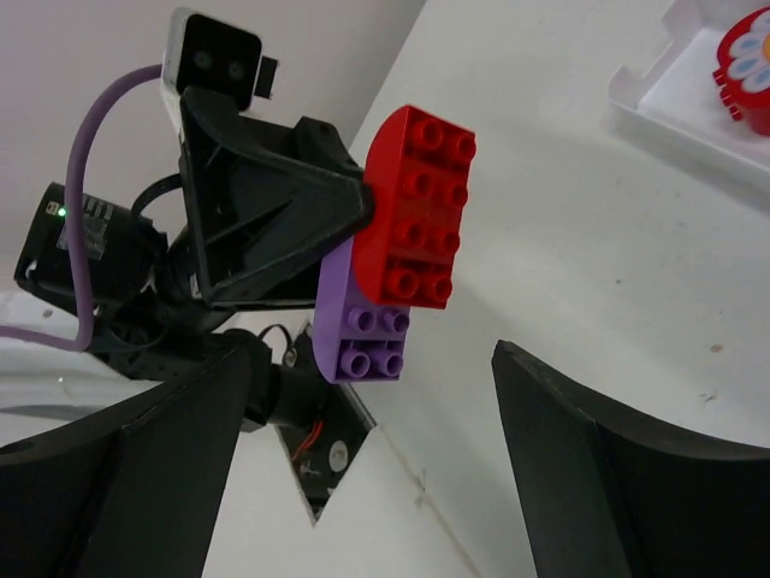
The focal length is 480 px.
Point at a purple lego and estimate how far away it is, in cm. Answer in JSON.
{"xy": [359, 336], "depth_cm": 17.2}
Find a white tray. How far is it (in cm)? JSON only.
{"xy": [675, 99], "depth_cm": 31.0}
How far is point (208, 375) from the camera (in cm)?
11.6
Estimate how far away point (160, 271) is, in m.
0.27
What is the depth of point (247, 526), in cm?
57.1
